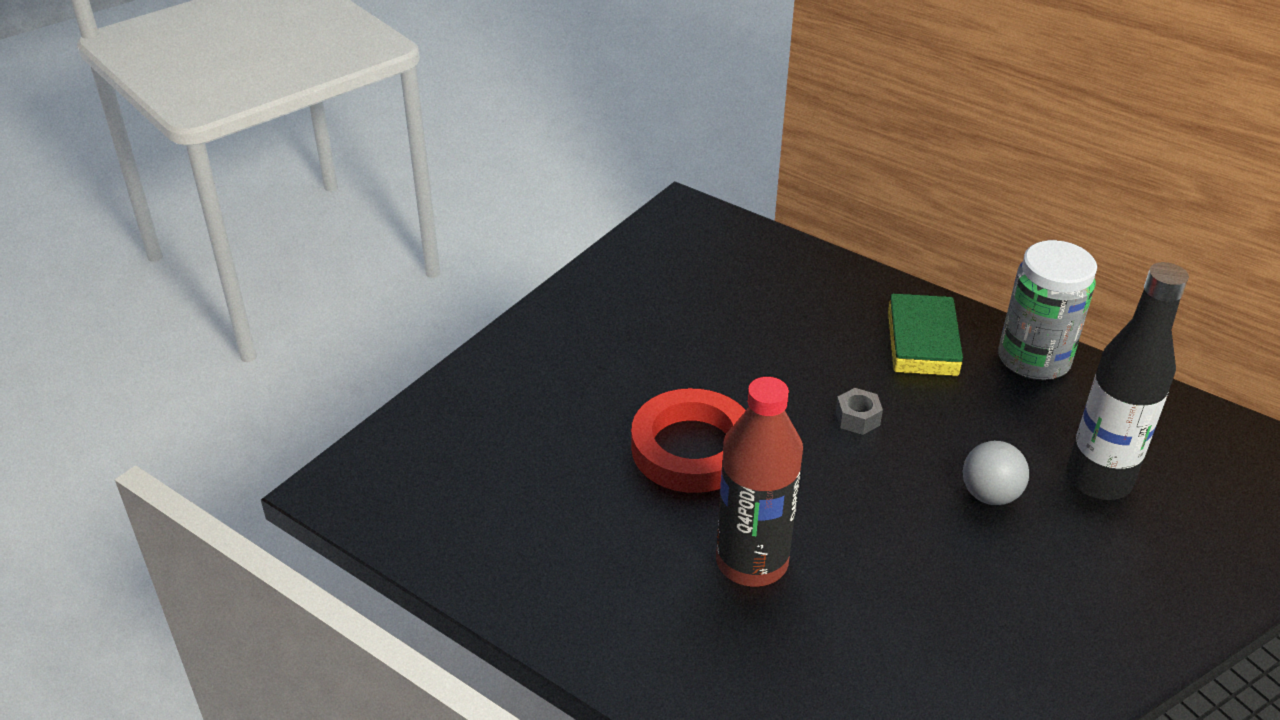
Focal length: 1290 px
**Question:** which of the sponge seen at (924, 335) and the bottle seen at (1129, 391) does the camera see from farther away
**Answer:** The sponge.

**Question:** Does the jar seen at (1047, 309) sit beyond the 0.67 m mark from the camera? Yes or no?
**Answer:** Yes.

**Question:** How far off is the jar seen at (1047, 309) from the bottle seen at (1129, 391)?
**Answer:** 0.16 m.

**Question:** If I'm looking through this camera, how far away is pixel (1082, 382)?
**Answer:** 1.28 m.

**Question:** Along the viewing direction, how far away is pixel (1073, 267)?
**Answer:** 1.21 m.

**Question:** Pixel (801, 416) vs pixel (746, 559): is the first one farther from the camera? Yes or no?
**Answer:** Yes.

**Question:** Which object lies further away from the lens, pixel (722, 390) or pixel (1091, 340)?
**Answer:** Pixel (1091, 340).

